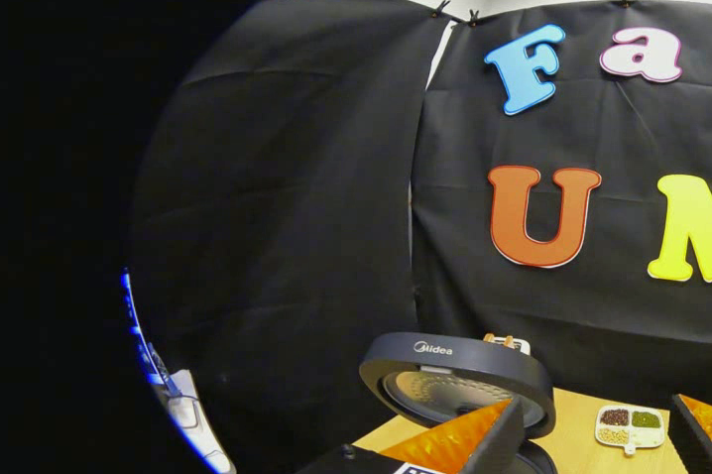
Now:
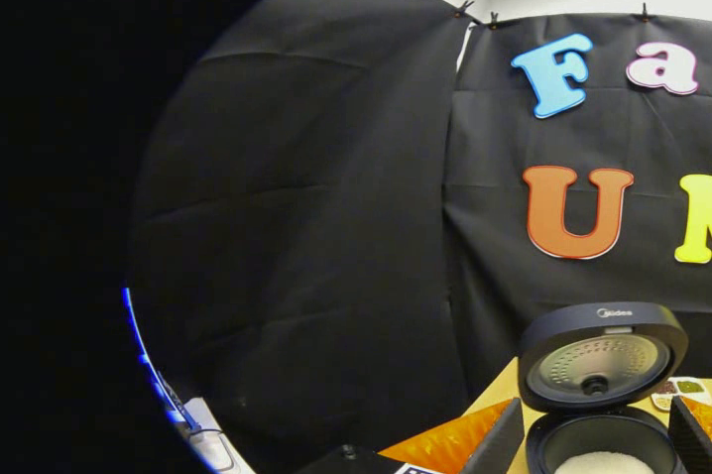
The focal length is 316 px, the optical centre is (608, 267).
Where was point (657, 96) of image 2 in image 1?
[635, 86]
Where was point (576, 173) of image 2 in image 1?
[541, 172]
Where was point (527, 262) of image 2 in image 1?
[489, 267]
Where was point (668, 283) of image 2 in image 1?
[639, 301]
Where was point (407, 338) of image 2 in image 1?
[371, 335]
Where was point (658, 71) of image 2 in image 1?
[636, 58]
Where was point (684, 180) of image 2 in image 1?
[663, 182]
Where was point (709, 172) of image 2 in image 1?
[694, 172]
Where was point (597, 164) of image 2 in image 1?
[564, 163]
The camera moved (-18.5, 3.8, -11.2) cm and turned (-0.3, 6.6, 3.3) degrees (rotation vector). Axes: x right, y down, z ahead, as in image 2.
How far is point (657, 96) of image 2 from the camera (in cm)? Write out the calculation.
Same point in image 1: (635, 86)
Lens distortion: too large to triangulate
Estimated depth ≈ 79.8 cm
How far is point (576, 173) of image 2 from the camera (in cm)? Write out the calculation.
Same point in image 1: (541, 172)
Lens distortion: too large to triangulate
Estimated depth ≈ 86.7 cm
